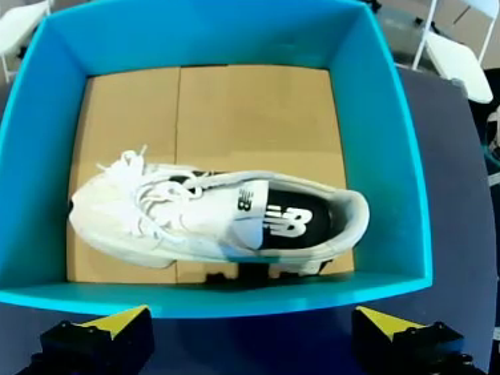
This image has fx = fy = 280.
If the arm reached for the image centre instead of the white sneaker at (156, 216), which way would it need to shift to reach the white sneaker, left or right?
left
A card covers exactly one half of the image, right or left. Which half must it be if the white sneaker is hidden?
left
